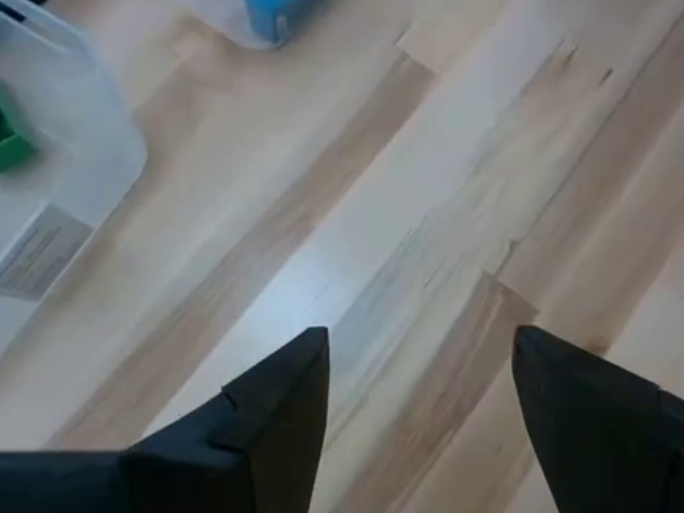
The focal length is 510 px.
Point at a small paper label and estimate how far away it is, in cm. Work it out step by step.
Location: (29, 258)
Endpoints: (5, 295), (69, 214)
Size in pixels = sqrt((69 - 5)^2 + (295 - 214)^2) = 103 px
Real size ≈ 4.9 cm
Depth = focal length * real size / size in pixels = 510 * 4.9 / 103 = 24.3 cm
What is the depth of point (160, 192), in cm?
29.4
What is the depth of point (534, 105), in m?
0.319
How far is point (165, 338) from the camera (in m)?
0.277
